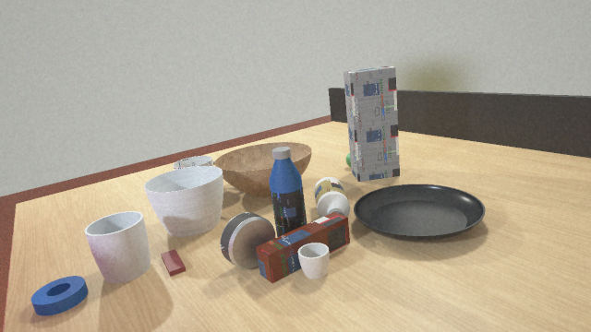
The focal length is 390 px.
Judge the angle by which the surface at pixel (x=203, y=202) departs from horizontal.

80°.

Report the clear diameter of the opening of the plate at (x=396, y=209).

21 cm.

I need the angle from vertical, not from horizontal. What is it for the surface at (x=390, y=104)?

0°.

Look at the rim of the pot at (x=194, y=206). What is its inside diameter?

15 cm.

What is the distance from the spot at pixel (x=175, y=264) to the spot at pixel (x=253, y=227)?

15 cm.

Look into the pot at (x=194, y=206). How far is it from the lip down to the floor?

10 cm.

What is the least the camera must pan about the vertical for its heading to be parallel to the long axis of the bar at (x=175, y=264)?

27°.

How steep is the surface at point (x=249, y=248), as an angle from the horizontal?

90°.

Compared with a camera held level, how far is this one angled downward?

17°.

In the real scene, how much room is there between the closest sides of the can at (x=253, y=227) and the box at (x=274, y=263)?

2 cm.

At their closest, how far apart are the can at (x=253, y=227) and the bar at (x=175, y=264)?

7 cm.

